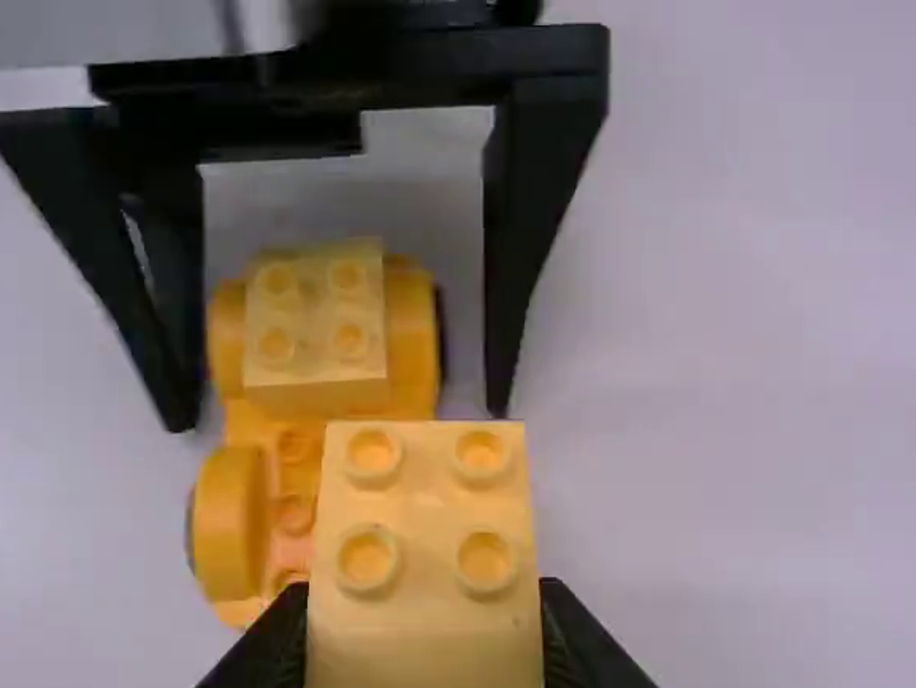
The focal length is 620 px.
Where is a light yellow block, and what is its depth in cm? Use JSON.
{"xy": [425, 634], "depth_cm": 8.2}
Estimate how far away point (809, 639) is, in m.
0.147
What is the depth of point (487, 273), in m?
0.152
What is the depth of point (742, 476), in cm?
16.5
